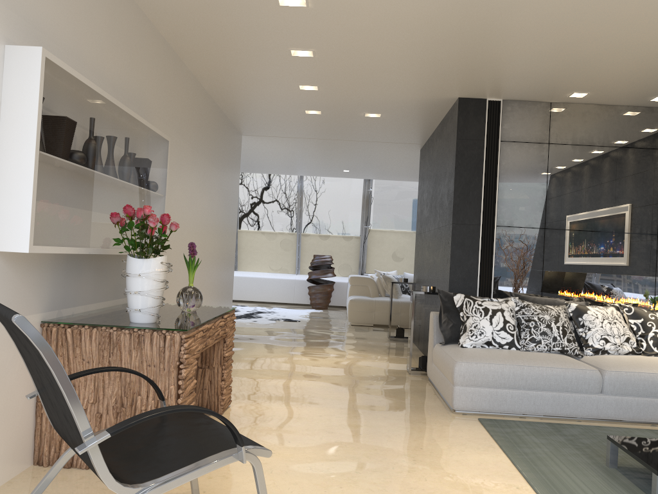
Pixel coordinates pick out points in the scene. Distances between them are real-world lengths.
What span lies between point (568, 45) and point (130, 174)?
11.1 ft

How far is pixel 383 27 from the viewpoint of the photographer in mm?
4237

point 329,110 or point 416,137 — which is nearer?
point 329,110

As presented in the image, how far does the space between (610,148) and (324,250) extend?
857 cm

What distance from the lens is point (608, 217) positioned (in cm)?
584

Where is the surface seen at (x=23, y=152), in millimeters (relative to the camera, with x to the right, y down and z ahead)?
(-1361, -419, 2538)

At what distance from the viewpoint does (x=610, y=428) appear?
4.27 metres

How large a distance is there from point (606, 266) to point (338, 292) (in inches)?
319

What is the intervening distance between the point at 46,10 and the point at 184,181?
2.68 m

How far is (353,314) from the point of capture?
1002 centimetres

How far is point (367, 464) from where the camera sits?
326 centimetres

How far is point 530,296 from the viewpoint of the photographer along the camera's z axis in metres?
5.47

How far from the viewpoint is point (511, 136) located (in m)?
5.87

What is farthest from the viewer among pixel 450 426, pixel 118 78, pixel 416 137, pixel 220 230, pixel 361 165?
pixel 361 165

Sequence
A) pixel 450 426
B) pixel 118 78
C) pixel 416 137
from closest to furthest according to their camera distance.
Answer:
pixel 118 78 → pixel 450 426 → pixel 416 137

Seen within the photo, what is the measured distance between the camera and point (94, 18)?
3418mm

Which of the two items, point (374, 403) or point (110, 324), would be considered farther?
point (374, 403)

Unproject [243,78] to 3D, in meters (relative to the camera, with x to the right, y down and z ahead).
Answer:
(-0.84, -1.67, 5.65)

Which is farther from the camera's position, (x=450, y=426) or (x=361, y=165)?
(x=361, y=165)

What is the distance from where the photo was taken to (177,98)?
5.13 m

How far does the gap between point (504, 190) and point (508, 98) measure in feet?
3.07

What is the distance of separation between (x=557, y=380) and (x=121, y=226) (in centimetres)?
339

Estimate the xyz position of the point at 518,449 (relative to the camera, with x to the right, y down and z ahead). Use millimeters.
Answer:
(1212, 1295, 3651)
